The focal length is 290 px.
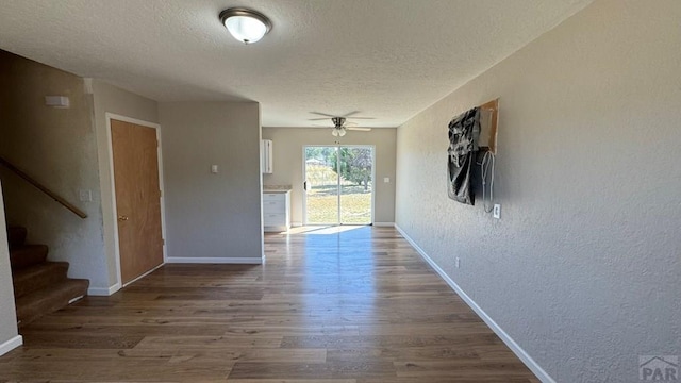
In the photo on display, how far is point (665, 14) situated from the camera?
4.04 ft

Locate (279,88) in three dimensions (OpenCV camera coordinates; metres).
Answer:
(-0.70, -1.18, 3.30)

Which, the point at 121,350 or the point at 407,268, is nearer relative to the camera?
the point at 121,350

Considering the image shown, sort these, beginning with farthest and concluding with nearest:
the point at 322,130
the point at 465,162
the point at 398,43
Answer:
the point at 322,130
the point at 465,162
the point at 398,43

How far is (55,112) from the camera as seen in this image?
3.03 m

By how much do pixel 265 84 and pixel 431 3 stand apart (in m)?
2.05

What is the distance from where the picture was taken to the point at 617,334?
1455 mm

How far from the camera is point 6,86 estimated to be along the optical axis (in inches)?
118

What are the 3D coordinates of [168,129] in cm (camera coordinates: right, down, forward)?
(-247, -89, 412)

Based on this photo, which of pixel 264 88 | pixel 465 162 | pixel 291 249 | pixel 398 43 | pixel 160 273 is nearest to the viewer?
pixel 398 43

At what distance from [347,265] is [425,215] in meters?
1.45

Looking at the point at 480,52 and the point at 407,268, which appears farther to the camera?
the point at 407,268

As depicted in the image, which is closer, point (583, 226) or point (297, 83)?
point (583, 226)

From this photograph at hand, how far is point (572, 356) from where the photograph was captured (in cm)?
171

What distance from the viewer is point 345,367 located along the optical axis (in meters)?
2.09

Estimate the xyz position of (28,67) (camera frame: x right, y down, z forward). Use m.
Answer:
(-3.26, -1.29, 3.00)

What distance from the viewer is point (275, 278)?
3.77m

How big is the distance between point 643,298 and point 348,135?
234 inches

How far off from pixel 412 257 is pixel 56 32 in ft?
15.1

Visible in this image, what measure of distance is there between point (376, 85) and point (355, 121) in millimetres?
2615

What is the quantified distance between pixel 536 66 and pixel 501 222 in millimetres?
1206

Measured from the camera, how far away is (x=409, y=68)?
8.58 ft

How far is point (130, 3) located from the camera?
1604 millimetres
